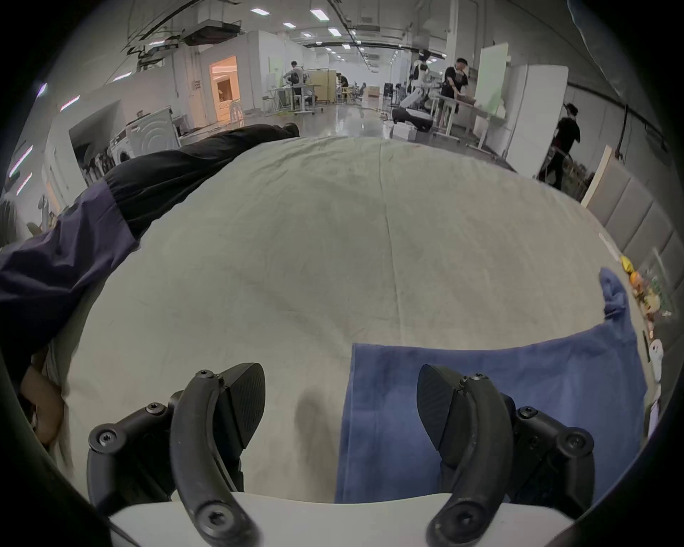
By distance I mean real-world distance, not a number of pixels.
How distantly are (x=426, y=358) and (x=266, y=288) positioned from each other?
0.15 meters

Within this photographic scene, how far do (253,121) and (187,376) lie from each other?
5429 millimetres

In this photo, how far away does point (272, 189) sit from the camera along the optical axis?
305mm

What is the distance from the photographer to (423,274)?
0.19 metres

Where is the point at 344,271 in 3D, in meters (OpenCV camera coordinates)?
(0.002, -0.003, 0.194)

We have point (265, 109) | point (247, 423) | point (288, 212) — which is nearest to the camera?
point (247, 423)

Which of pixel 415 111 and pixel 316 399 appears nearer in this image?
pixel 316 399

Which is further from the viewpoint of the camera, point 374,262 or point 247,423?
point 374,262

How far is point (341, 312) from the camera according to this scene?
16.6 centimetres

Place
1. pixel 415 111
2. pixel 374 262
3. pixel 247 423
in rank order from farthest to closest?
pixel 415 111, pixel 374 262, pixel 247 423

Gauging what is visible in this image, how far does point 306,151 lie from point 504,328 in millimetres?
513

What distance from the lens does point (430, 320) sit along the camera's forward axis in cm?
16.0

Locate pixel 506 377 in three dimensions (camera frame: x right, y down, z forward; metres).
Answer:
(0.139, 0.088, 0.120)

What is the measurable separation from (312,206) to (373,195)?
0.09 m

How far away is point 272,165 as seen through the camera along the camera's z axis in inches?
14.99

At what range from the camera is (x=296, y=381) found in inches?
5.08

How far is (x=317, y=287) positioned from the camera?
182 millimetres

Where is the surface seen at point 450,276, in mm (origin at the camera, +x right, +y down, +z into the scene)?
(112, 3, 190)

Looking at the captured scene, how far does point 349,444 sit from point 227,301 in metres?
0.16

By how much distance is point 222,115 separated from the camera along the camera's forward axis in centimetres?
424.0

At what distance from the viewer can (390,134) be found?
7.758 ft

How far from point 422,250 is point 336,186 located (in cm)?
17.7

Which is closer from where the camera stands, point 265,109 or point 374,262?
point 374,262
